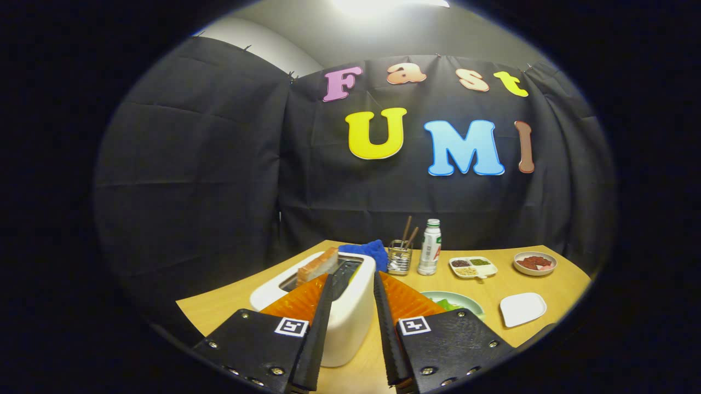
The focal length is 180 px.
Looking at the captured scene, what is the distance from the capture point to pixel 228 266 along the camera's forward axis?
68.5 cm

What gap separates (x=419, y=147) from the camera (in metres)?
0.71

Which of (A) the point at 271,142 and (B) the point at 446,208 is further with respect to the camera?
(A) the point at 271,142

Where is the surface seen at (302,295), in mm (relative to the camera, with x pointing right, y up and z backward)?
(-36, -71, -103)

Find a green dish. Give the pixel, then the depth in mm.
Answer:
(436, 295), 343 mm

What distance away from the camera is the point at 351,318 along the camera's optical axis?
0.470 feet

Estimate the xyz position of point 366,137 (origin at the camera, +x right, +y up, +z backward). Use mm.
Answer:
(50, 363, -792)

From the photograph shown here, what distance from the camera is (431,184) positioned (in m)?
0.70

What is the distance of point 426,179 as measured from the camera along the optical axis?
709 mm

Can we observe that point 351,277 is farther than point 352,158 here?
No

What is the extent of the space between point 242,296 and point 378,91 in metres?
1.11

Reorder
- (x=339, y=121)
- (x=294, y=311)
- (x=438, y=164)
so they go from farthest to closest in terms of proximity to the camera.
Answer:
(x=339, y=121) > (x=438, y=164) > (x=294, y=311)

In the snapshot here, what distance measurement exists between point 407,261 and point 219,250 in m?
0.83

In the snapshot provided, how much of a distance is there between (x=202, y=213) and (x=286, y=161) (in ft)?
1.87

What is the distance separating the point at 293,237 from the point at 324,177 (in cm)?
43.7

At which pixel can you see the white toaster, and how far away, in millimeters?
(351, 322), 145 millimeters

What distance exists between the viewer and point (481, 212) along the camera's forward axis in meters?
0.63

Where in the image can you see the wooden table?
(564,290)

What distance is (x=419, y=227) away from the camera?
2.397ft

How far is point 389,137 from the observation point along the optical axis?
0.75m
